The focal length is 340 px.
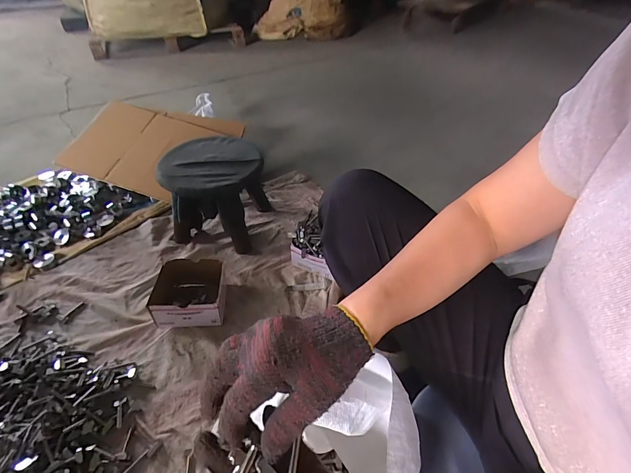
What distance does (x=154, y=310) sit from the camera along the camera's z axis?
0.716 m

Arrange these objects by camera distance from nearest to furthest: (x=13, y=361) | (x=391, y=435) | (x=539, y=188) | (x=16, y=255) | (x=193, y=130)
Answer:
(x=539, y=188) < (x=391, y=435) < (x=13, y=361) < (x=16, y=255) < (x=193, y=130)

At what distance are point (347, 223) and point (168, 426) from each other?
20.42 inches

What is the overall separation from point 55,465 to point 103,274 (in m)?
0.451

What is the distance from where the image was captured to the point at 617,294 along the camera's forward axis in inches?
7.66

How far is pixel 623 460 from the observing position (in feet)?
0.747

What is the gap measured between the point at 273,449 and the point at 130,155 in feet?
4.598

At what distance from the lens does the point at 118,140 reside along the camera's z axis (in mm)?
1291

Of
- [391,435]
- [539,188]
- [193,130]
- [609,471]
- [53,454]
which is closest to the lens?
[609,471]

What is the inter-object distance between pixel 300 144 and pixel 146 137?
606 millimetres

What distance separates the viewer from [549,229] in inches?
12.61

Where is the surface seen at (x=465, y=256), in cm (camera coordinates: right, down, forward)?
(14.6, 2.0, 32.9)

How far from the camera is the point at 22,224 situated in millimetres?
991

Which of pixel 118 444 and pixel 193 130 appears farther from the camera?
pixel 193 130

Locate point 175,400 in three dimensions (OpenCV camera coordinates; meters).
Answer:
(-0.275, 0.322, 0.662)

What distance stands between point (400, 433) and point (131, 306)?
2.260 feet

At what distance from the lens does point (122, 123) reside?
4.078 feet

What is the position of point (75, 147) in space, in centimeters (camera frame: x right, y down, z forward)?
(-91.3, -33.8, 128.5)

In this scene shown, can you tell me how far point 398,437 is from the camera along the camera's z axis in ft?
1.322

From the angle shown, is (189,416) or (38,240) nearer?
(189,416)

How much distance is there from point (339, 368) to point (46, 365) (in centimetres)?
71.6

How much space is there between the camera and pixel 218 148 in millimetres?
925
